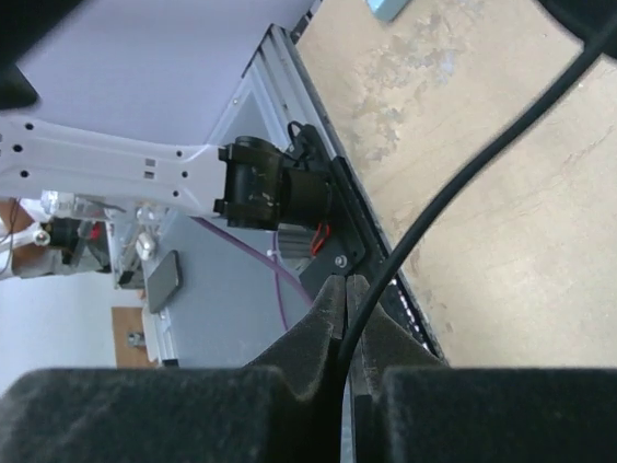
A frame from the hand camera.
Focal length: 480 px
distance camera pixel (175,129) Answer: ~79.4 cm.
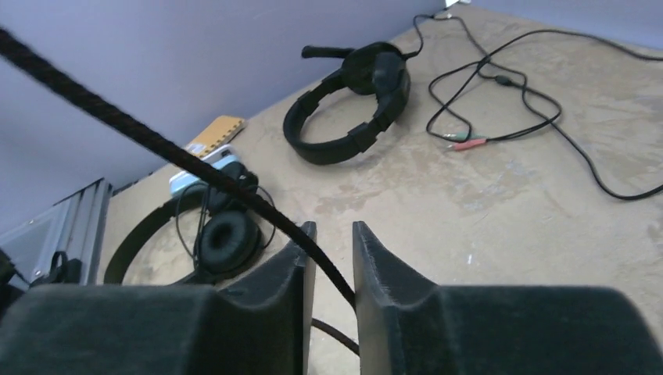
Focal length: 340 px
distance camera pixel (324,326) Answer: ~28.6 cm.
